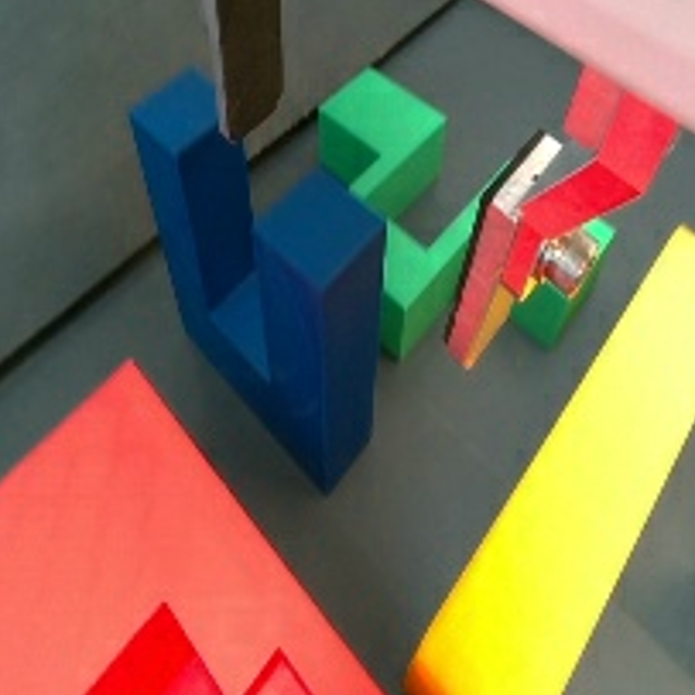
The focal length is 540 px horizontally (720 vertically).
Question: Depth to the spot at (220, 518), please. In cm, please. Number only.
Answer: 16.8

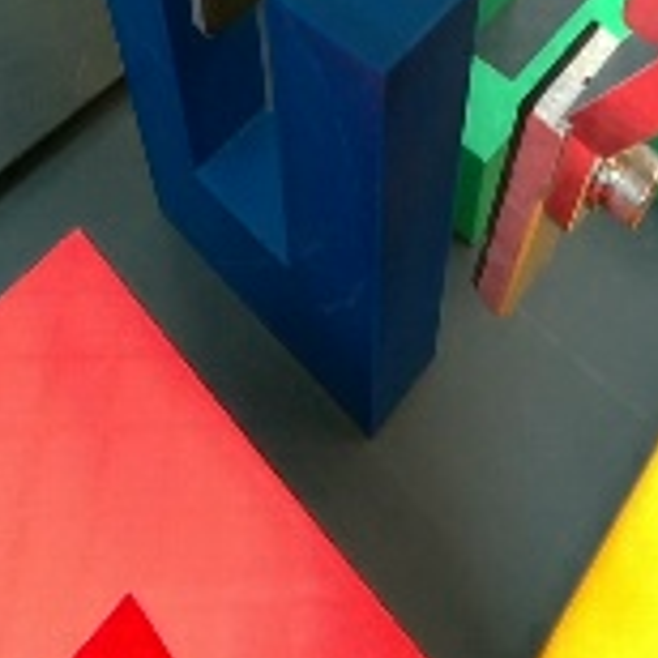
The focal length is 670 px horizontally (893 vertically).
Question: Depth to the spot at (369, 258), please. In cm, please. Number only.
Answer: 14.5

